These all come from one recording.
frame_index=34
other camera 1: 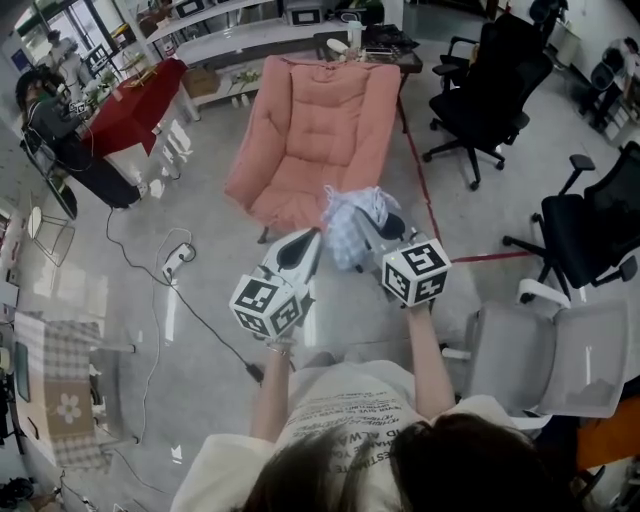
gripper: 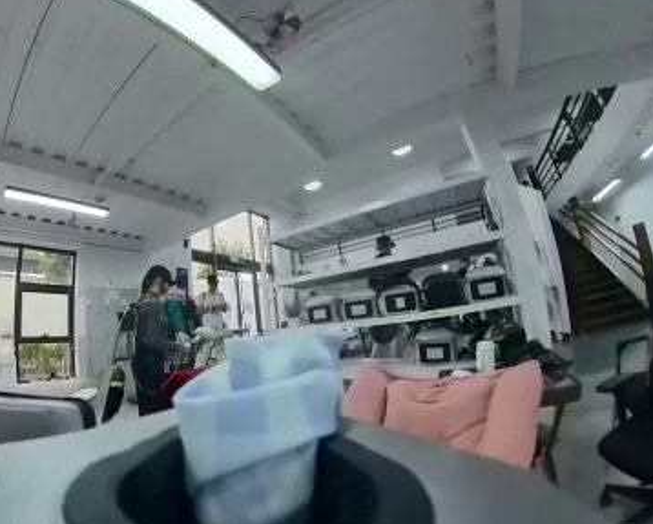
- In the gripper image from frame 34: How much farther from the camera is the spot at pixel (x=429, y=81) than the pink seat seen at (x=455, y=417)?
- About 1.61 metres.
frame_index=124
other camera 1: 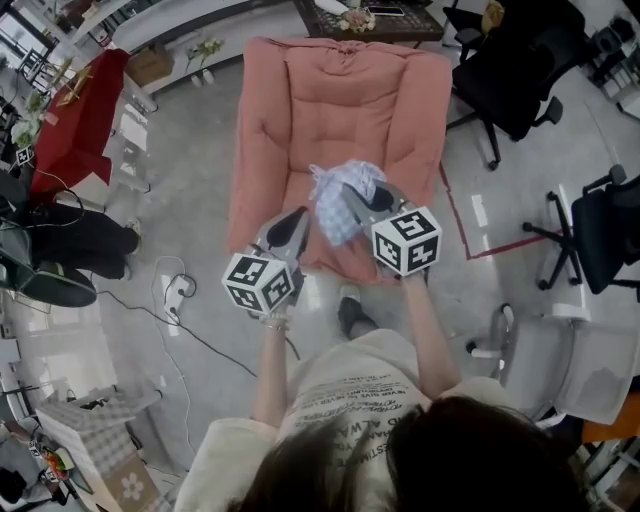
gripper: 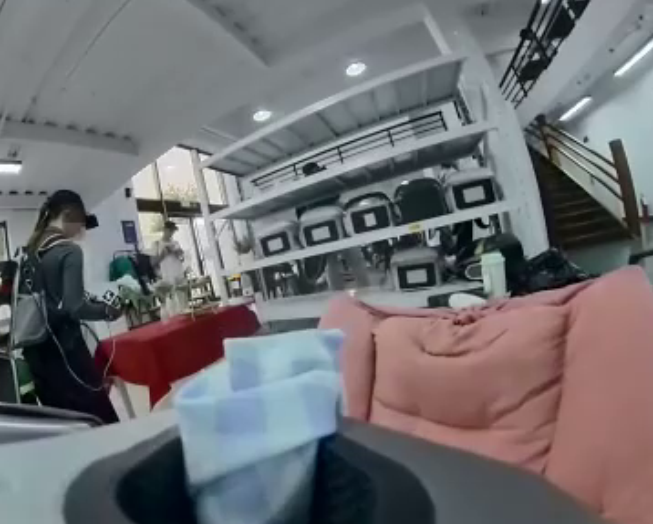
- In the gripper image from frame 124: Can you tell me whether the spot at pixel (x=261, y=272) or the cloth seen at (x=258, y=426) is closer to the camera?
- The cloth seen at (x=258, y=426), I think.
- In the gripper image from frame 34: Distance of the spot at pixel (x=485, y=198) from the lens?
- That's 2.42 metres.
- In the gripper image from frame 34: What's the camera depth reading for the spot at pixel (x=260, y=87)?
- About 1.63 metres from the camera.
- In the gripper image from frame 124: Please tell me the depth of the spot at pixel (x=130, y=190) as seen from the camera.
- The depth is 4.32 metres.
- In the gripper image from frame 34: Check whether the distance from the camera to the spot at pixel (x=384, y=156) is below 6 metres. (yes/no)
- yes
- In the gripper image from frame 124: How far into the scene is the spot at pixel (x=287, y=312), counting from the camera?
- The camera is 1.95 metres from the spot at pixel (x=287, y=312).
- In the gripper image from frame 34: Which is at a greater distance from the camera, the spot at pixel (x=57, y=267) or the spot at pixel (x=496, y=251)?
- That would be the spot at pixel (x=57, y=267).
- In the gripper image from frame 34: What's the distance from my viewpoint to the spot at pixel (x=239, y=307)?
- I'd estimate 5.03 metres.
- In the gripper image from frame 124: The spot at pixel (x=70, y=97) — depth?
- It's roughly 1.61 metres from the lens.
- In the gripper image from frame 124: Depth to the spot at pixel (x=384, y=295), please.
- It's about 1.87 metres away.
